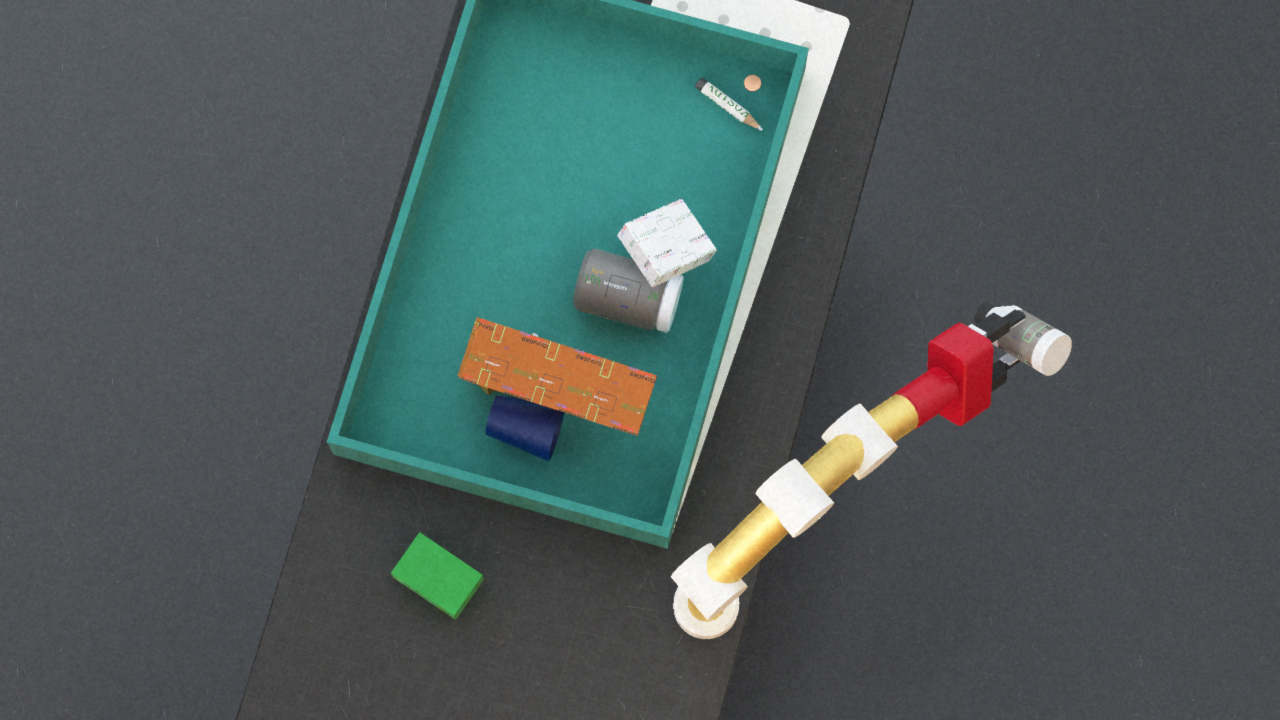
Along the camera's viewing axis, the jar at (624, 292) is 10.9 ft out.
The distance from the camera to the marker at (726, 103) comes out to 11.3 ft.
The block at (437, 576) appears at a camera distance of 10.8 ft.
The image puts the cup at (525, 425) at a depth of 10.9 ft.
